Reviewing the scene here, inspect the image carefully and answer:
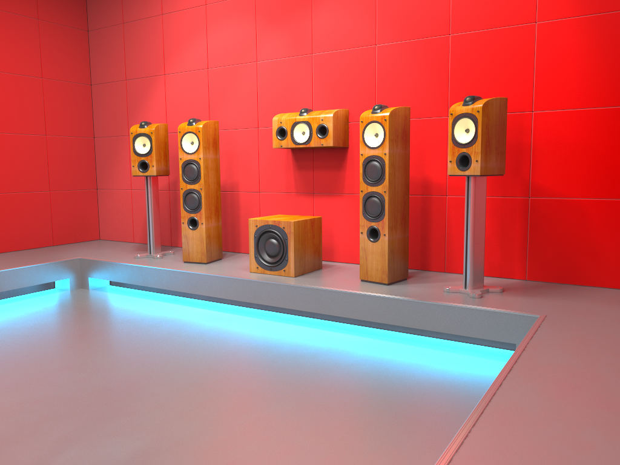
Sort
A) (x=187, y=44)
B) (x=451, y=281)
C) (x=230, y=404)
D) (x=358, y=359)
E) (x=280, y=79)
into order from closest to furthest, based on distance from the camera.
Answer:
(x=230, y=404) < (x=358, y=359) < (x=451, y=281) < (x=280, y=79) < (x=187, y=44)

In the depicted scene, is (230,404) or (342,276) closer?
(230,404)

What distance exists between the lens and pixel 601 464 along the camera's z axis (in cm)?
124

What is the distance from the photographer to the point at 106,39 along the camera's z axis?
498 centimetres

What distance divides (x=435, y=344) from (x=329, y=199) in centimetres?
144

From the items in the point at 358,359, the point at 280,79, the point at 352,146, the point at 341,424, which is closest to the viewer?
the point at 341,424

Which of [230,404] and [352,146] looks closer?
[230,404]

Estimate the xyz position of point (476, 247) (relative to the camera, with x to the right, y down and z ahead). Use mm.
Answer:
(904, 84, 2911)

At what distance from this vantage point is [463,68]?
130 inches

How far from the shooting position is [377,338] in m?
2.96

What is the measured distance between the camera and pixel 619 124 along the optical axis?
2.90 meters

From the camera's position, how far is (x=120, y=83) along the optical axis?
495 centimetres

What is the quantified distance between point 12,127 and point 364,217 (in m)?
3.25

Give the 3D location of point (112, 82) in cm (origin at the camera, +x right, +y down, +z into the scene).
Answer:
(-184, -140, 501)

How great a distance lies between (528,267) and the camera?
3.23m

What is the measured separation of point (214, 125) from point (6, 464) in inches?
106

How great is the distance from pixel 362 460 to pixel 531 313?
1.22 m

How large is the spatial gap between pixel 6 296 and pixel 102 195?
1536mm

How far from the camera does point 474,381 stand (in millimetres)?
2361

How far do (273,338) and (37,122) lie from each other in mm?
3211

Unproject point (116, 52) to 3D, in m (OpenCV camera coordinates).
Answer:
(-1.78, -1.65, 4.93)

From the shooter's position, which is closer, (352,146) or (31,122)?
(352,146)

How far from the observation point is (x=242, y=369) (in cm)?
252
